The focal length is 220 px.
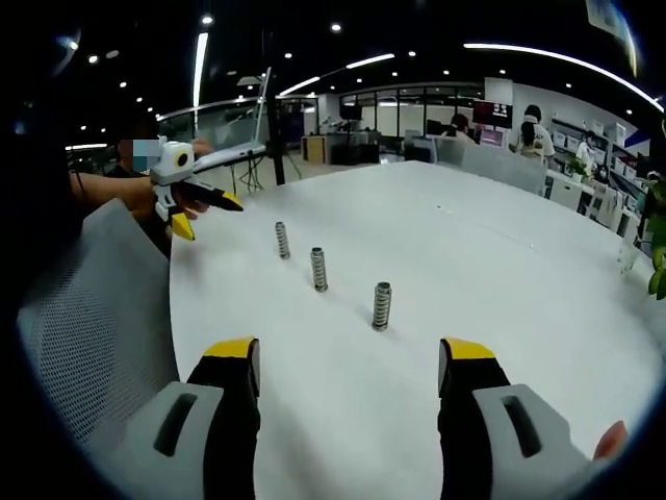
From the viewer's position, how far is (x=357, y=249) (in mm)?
355

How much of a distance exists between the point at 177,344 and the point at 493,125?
4.305m

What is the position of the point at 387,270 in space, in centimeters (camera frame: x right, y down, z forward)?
(6.4, 3.1, 30.3)

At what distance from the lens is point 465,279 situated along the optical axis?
10.68 inches

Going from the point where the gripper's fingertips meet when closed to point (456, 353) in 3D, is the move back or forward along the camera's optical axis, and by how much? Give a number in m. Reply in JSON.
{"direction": "back", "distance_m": 0.043}

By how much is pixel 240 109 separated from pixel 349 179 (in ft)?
18.382

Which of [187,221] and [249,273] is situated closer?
[187,221]

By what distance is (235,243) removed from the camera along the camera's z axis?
396mm

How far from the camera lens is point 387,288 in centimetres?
19.0

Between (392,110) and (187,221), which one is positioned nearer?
(187,221)

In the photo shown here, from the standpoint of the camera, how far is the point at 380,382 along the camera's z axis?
0.163 meters

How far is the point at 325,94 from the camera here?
5.125 m

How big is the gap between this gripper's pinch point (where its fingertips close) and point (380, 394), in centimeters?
7.2

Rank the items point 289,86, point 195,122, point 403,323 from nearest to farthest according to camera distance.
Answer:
1. point 403,323
2. point 195,122
3. point 289,86

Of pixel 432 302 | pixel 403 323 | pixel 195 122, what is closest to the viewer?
pixel 403 323

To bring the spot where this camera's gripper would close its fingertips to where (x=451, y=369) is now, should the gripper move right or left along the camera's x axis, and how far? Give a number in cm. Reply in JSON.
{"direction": "right", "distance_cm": 4.1}

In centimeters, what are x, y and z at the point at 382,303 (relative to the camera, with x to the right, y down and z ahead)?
(3.8, 5.1, 19.8)

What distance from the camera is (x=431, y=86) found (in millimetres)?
3949

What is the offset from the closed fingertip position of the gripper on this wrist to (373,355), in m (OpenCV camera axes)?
(0.026, 0.039, 0.063)

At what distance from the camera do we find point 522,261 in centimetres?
29.3

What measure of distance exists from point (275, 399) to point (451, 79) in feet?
19.291

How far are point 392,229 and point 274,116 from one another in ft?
2.028

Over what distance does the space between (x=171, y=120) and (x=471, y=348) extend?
705.6 centimetres

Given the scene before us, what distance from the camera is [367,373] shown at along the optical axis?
173mm

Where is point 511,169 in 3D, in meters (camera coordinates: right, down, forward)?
(0.832, -0.385, 0.795)

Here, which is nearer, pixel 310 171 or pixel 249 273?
pixel 249 273

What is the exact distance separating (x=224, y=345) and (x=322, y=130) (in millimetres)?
6060
